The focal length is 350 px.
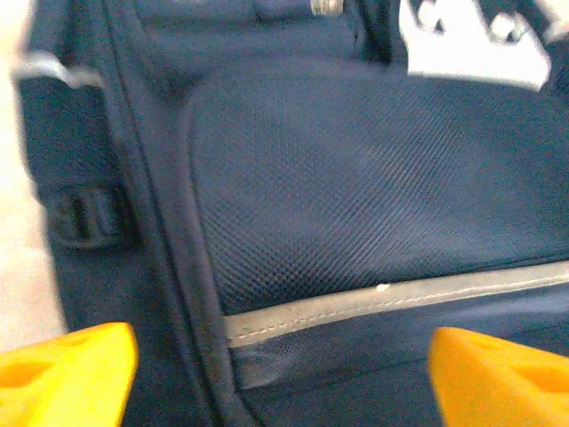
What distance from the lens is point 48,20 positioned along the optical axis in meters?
0.206

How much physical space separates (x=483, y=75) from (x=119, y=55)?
19.9 centimetres

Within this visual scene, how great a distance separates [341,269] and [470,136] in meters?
0.096

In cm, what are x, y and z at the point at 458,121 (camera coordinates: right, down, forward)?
(8.6, -4.5, 16.6)

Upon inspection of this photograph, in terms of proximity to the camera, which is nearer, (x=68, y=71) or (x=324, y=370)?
(x=324, y=370)

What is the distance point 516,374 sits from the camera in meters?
0.069

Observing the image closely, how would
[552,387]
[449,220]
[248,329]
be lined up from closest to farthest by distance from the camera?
[552,387]
[248,329]
[449,220]

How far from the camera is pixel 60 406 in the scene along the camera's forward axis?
6.4 cm

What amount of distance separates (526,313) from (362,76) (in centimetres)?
12.6

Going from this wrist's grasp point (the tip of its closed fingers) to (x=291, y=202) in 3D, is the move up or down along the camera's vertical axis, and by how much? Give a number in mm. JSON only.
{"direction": "up", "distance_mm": 40}

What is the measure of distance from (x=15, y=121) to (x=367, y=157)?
0.228 m

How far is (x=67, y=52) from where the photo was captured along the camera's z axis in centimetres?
20.2

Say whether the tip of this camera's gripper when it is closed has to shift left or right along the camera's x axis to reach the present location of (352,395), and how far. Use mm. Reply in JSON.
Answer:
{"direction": "right", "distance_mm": 24}

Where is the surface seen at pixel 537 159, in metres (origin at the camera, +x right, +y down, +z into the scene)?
(0.128, -0.028, 0.171)

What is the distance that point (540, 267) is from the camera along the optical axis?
0.475 ft

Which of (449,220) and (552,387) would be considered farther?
(449,220)

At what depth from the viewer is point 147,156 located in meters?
0.150

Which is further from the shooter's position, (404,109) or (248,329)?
(404,109)

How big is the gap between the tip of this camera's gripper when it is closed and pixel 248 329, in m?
0.023

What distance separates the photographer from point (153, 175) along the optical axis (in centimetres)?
14.5

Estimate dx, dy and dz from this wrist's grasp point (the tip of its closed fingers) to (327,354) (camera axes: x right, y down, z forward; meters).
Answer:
(0.016, 0.013, 0.025)

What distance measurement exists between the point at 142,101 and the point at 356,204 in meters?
0.111

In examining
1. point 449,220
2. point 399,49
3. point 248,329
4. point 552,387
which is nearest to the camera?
point 552,387

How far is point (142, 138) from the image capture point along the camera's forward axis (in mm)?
155

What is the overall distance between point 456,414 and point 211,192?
99 millimetres

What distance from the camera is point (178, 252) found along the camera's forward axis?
0.127 meters

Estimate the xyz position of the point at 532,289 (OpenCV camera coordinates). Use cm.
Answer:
(10.6, 3.1, 14.5)
